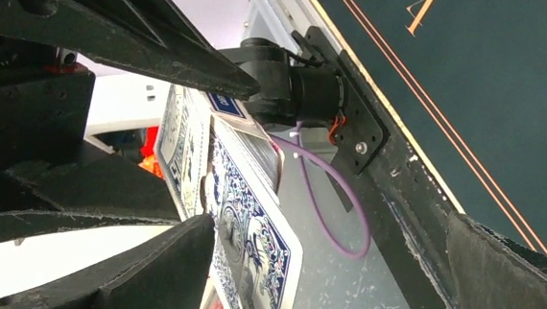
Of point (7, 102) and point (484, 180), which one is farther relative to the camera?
point (484, 180)

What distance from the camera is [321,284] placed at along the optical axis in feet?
1.803

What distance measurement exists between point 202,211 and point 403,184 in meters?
0.288

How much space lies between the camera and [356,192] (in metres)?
0.476

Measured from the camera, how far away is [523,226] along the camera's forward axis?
29.7 centimetres

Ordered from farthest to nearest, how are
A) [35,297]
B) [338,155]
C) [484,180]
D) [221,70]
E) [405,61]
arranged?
[338,155]
[405,61]
[484,180]
[221,70]
[35,297]

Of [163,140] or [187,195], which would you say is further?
[163,140]

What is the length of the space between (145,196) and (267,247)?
0.107 m

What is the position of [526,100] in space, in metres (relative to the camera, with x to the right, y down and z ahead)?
(0.190, -0.041, 0.292)

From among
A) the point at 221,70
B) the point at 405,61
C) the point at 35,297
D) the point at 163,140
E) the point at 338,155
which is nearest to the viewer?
the point at 35,297

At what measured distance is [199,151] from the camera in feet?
0.555

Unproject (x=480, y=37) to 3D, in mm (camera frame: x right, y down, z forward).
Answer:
(170, -96, 326)

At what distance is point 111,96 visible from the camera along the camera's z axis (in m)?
0.421

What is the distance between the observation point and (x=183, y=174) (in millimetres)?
194

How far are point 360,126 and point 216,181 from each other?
0.327 meters

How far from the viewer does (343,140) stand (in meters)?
0.489

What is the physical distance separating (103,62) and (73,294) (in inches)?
3.73

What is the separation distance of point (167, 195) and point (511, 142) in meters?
0.256

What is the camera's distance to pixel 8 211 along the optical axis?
173mm

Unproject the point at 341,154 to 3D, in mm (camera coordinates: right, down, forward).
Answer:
(82, 1, 495)

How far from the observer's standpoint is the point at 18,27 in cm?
13.9

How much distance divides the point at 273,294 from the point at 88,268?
0.046m
